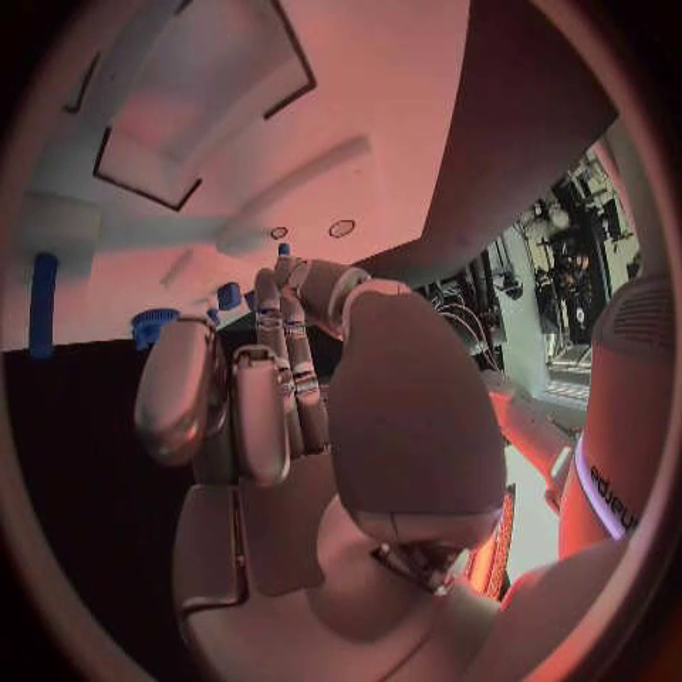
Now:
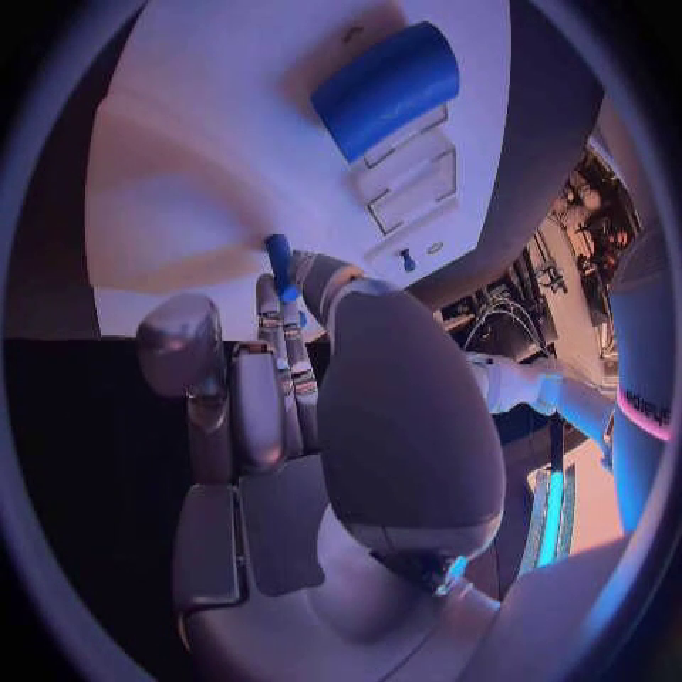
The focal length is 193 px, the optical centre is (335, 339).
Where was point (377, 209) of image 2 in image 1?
[128, 174]
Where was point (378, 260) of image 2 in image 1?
[239, 246]
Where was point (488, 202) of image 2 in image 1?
[438, 165]
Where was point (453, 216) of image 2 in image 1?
[367, 176]
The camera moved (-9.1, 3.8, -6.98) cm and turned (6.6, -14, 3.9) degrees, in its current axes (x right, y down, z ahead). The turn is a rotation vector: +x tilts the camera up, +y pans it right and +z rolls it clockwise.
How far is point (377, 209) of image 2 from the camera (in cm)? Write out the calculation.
Match in image 1: (128, 174)
Lens distortion: too large to triangulate
Depth by eye ≈ 12.2 cm
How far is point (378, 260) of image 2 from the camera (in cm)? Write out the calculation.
Match in image 1: (239, 246)
Lens distortion: too large to triangulate
Depth by eye ≈ 21.5 cm
